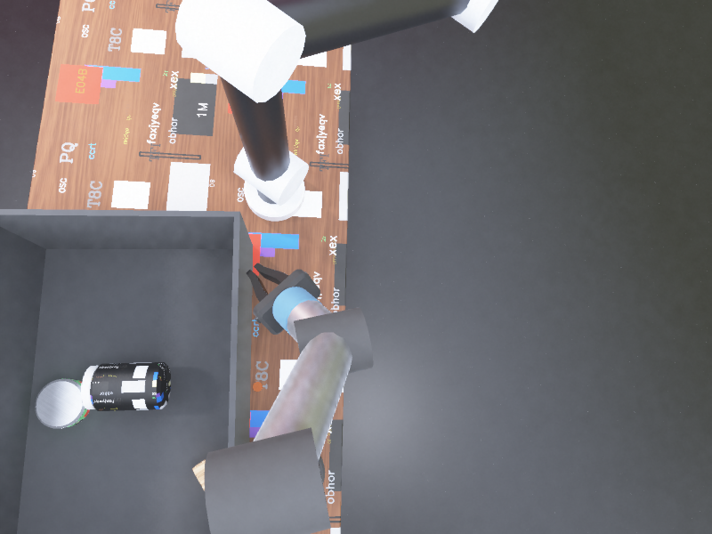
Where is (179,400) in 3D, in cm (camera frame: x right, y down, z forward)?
(-32.9, 24.8, 94.3)

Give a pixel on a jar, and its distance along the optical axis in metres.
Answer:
(126,386), 0.861 metres

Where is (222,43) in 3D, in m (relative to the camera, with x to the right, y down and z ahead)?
(-0.132, -0.223, 0.504)

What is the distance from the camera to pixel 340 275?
1.026 meters

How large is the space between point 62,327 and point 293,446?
76.3 cm

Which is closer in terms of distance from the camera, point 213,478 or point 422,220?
point 213,478

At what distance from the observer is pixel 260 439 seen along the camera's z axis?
405mm

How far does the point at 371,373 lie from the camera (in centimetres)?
178.3

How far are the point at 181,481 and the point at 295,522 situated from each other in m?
0.657

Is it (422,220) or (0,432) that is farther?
(422,220)

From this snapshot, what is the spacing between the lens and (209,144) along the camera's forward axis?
41.48 inches

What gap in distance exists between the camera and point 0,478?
824mm

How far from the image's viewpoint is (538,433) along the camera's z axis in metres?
1.801

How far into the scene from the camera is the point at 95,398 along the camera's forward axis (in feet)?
2.808

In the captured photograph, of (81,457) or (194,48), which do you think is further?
(81,457)

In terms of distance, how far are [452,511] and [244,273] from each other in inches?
50.79

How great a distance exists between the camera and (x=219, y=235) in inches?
35.72

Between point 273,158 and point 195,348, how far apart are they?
1.340 ft

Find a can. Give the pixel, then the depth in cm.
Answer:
(60, 404), 88.8 cm
